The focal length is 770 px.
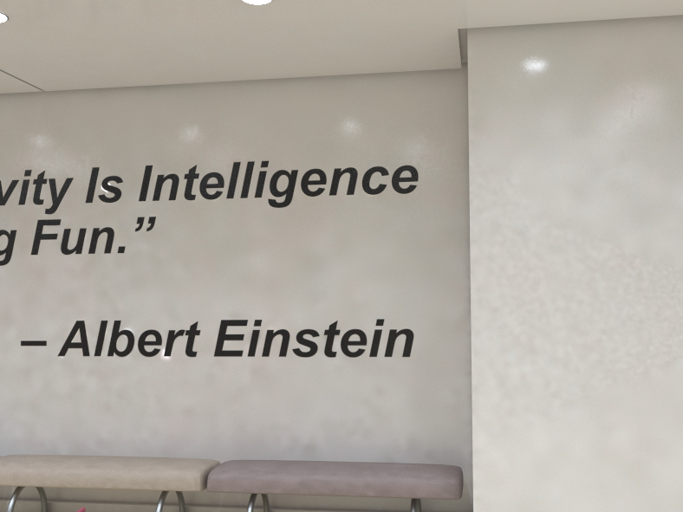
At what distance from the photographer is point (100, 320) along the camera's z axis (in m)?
6.34

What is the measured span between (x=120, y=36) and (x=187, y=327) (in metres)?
2.27

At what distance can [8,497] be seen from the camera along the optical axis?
6.40 m

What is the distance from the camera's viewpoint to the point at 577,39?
194 inches

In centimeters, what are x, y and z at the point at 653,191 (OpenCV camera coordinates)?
(197, -41, 479)

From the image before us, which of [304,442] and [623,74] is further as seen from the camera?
[304,442]

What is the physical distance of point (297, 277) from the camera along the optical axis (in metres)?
6.05

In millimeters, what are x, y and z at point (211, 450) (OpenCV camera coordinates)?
(-1029, 1544, 6099)

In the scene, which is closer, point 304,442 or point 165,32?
point 165,32

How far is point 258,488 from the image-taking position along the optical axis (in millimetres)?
5416

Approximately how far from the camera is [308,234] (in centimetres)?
606

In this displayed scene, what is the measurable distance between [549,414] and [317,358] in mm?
1915

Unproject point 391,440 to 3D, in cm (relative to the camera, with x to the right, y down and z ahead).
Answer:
(38, 142, 584)

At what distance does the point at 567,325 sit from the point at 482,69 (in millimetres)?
1747

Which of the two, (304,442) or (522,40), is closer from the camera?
(522,40)

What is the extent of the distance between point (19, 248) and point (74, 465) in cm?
192

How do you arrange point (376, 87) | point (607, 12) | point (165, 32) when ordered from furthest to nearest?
point (376, 87) → point (165, 32) → point (607, 12)

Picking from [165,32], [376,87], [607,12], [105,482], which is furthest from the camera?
[376,87]

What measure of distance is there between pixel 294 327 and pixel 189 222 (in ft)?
3.98

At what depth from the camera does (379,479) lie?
5286 millimetres

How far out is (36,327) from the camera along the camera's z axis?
21.1 feet

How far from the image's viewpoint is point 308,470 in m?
5.44

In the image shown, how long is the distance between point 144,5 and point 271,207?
194 centimetres
